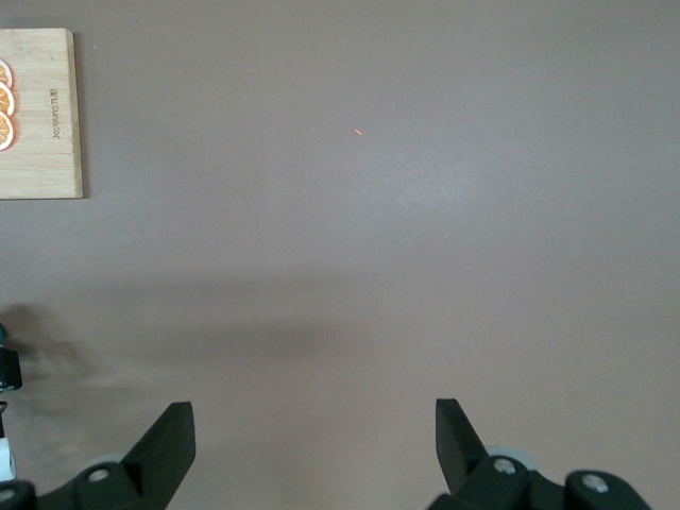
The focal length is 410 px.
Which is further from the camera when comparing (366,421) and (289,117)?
(366,421)

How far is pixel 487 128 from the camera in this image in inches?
22.67

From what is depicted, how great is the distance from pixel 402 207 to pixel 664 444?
1.730ft

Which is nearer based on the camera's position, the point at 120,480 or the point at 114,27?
the point at 120,480

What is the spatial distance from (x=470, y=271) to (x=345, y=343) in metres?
0.21

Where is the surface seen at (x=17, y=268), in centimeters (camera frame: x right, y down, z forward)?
(-49.9, 1.8, 62.5)

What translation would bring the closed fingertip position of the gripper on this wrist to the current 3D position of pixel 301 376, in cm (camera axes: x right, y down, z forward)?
(-5.2, 12.2, 45.8)

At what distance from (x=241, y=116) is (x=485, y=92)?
0.35 metres

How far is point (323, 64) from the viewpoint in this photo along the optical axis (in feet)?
1.90

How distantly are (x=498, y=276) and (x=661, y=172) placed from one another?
26.6 centimetres

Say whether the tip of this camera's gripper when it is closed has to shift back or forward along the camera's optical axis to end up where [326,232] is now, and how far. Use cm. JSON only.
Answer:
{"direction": "forward", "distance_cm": 43.6}

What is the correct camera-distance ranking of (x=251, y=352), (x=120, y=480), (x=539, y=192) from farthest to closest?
(x=251, y=352)
(x=539, y=192)
(x=120, y=480)

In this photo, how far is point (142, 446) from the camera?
0.12 meters

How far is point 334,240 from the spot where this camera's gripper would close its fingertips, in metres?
0.44

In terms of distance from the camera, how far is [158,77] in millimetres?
589

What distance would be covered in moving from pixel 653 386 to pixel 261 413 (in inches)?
23.07

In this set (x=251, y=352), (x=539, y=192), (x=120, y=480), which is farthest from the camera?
(x=251, y=352)

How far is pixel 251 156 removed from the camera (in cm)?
59.4

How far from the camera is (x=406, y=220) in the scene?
1.945 ft

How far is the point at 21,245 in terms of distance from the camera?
0.62 meters

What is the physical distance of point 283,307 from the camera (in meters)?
0.61

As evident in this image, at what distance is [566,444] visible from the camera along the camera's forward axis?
2.013 ft

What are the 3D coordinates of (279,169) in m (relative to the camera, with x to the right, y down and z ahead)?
(-0.091, -0.126, 0.594)

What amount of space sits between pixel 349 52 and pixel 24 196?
0.51 metres

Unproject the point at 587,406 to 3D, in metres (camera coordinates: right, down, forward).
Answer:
(0.364, 0.223, 0.607)

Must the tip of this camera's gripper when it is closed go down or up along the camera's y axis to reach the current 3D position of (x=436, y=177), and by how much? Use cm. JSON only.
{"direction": "up", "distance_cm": 17.2}

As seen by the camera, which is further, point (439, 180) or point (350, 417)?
point (350, 417)
